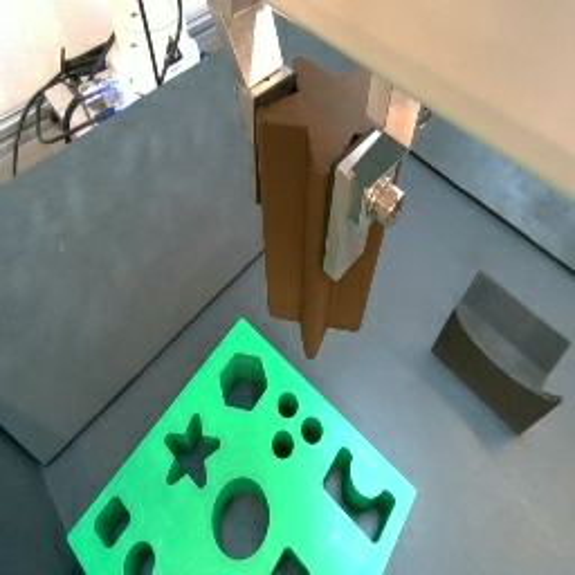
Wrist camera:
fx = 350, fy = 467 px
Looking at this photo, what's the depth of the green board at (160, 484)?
331 mm
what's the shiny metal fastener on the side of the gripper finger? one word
bolt
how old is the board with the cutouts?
can't tell from the photo
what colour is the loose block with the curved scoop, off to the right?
dark grey-brown
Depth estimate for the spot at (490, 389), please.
402 mm
